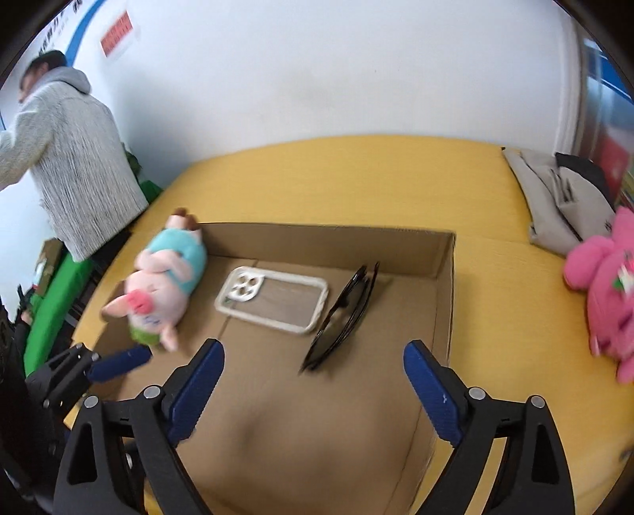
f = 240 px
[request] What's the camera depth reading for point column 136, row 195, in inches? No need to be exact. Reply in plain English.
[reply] About 25 inches.
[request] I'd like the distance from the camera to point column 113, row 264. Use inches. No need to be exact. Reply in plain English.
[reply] It's about 22 inches away.
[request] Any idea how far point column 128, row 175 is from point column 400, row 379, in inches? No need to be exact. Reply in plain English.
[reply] They're about 36 inches apart.
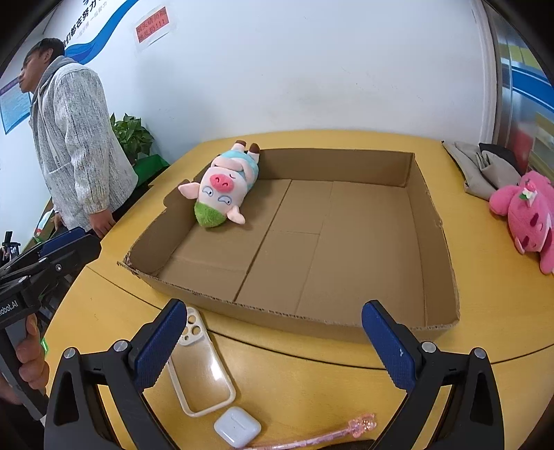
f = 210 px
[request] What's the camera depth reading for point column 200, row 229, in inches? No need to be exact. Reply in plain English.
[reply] About 16 inches.
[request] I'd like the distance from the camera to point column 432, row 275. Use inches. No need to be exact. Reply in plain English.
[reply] It's about 8 inches away.
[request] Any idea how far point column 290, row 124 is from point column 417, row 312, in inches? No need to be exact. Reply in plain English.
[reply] They're about 32 inches apart.
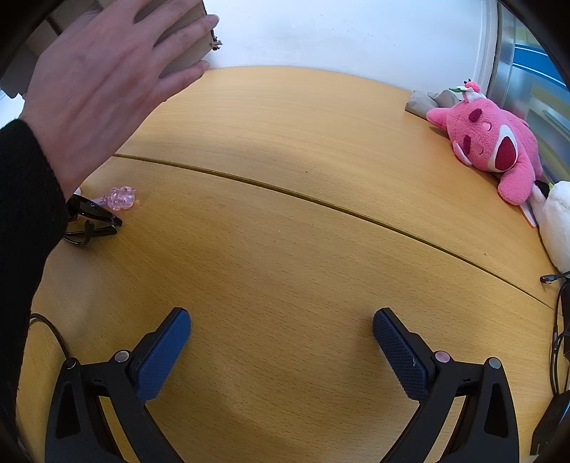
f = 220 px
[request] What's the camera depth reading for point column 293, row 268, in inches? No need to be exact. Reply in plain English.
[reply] About 6 inches.
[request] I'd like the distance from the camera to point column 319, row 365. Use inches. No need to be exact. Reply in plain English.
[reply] It's about 4 inches away.
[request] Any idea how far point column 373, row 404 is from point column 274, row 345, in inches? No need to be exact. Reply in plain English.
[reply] They're about 3 inches apart.
